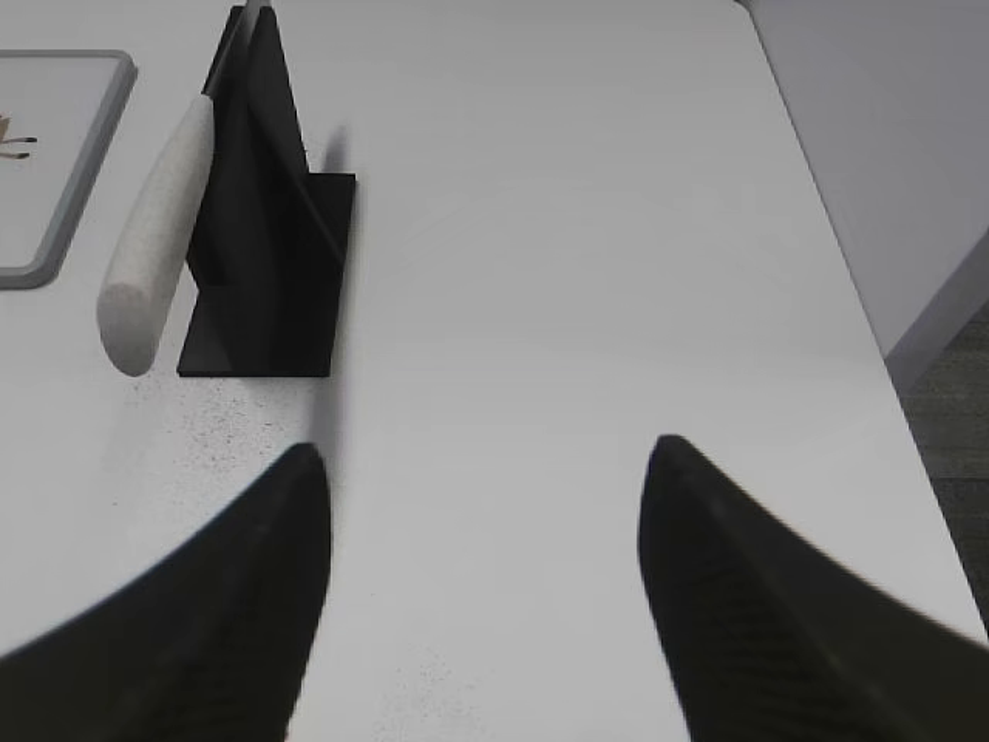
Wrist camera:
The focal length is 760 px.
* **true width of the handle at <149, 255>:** 22mm.
